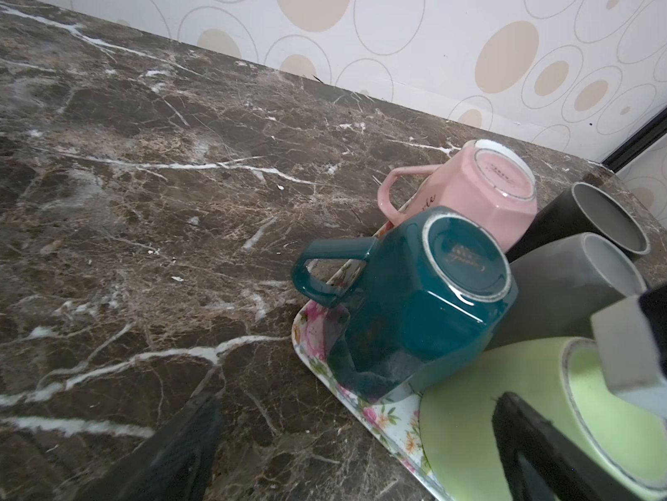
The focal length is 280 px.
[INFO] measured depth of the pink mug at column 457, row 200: 7 in.
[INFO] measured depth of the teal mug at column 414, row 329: 5 in.
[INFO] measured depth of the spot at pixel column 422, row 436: 7 in.
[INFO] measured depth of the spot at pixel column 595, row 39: 17 in.
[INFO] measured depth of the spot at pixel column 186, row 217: 9 in.
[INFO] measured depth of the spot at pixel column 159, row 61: 13 in.
